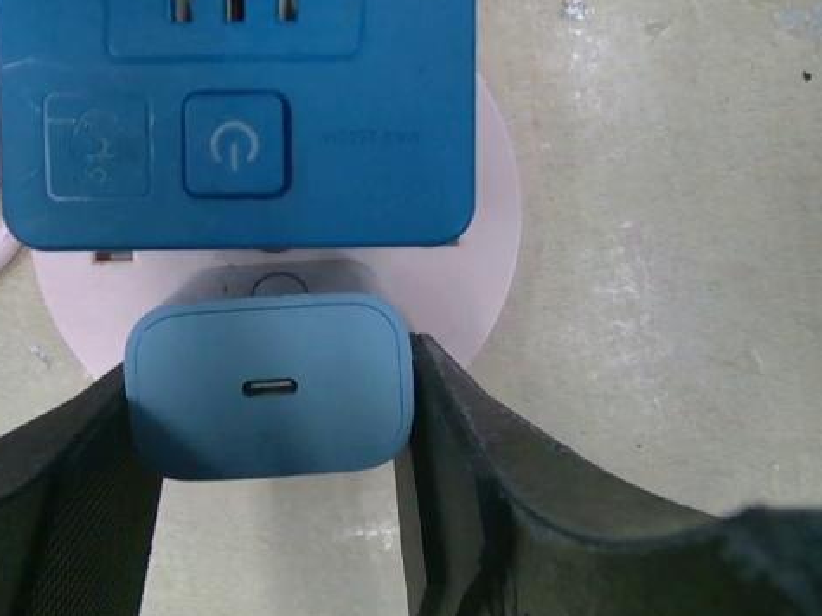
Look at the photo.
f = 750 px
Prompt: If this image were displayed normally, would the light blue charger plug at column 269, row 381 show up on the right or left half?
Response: left

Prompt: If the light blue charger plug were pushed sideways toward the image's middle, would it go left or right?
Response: right

